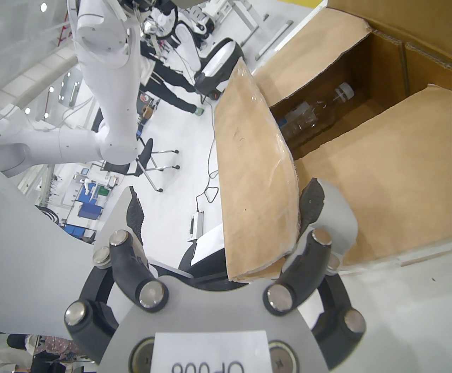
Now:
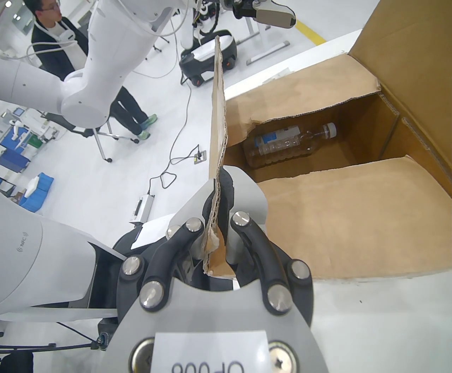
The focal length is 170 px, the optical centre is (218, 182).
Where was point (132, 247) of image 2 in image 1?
[191, 263]
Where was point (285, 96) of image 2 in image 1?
[274, 75]
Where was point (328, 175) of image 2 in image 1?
[341, 139]
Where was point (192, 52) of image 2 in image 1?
[203, 71]
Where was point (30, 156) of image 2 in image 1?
[102, 204]
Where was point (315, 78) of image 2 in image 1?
[301, 42]
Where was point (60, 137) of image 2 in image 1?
[121, 182]
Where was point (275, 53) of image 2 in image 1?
[280, 37]
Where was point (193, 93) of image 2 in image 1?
[214, 107]
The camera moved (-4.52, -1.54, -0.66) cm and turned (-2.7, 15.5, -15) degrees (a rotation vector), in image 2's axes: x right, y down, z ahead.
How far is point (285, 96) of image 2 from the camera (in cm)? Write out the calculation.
In image 1: (274, 75)
Lens distortion: too large to triangulate
Depth ≈ 24.3 cm
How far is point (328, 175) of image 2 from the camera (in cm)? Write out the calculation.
In image 1: (341, 139)
Lens distortion: too large to triangulate
Depth ≈ 19.1 cm
